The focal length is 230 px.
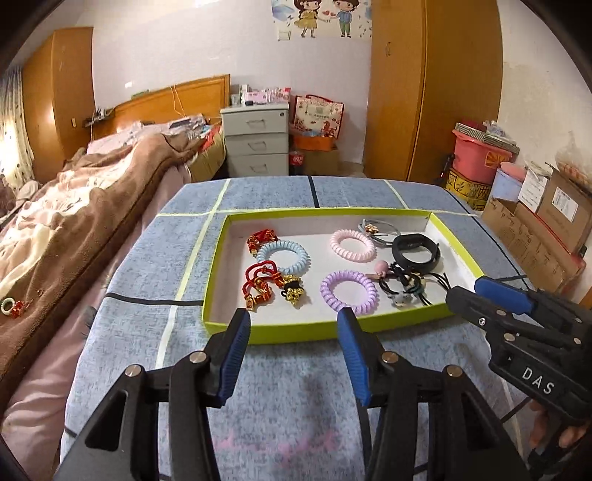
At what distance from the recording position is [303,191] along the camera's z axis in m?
0.368

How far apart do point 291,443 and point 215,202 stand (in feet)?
1.099

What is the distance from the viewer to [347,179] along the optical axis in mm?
408

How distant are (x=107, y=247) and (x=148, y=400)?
0.514 m

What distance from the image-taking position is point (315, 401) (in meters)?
0.138

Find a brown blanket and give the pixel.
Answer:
[74,207]

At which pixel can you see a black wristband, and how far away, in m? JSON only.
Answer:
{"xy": [416, 250], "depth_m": 0.257}

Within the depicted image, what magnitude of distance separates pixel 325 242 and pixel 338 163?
1.683 m

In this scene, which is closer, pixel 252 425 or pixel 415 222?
pixel 252 425

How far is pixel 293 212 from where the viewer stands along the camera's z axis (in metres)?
0.266

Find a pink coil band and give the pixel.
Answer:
[352,241]

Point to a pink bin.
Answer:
(481, 152)

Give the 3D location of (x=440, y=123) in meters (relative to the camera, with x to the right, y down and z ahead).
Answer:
(0.707, -0.630, 0.784)

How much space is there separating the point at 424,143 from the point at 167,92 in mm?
1784

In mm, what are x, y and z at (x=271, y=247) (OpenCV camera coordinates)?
(-24, -8, 253)

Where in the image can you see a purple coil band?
[349,291]

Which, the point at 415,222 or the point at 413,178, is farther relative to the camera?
the point at 413,178

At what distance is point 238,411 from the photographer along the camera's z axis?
131 mm

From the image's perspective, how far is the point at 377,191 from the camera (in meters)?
0.375

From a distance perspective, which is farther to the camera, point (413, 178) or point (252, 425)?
point (413, 178)

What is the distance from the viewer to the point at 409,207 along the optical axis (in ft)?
1.128

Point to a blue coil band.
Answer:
(283, 255)

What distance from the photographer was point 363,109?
1.443 meters
